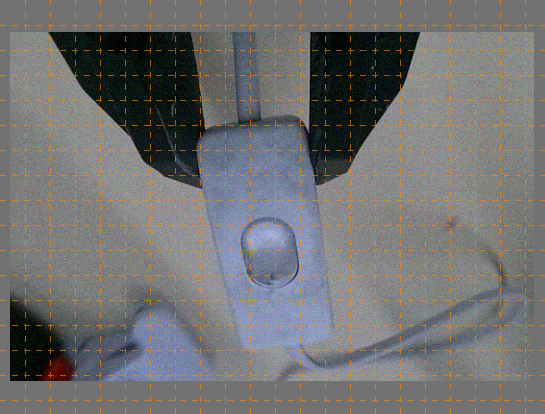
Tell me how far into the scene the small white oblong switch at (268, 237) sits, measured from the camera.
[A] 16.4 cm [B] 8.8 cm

[B] 8.8 cm

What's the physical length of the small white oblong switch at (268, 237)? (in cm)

1.7 cm

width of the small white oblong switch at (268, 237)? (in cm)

1.2 cm

